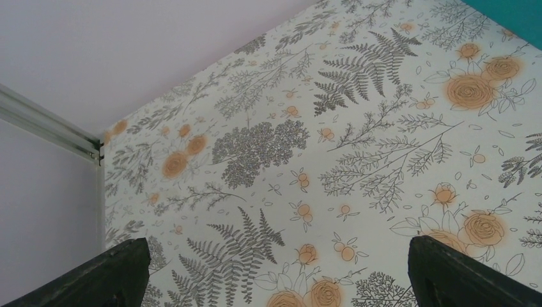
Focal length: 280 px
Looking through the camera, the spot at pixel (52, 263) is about 14 inches away.
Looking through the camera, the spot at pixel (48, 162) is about 16 inches away.
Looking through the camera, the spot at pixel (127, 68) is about 17 inches away.
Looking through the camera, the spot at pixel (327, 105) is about 13 inches away.
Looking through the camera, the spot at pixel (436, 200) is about 10 inches away.
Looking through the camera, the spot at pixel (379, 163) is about 11 inches away.
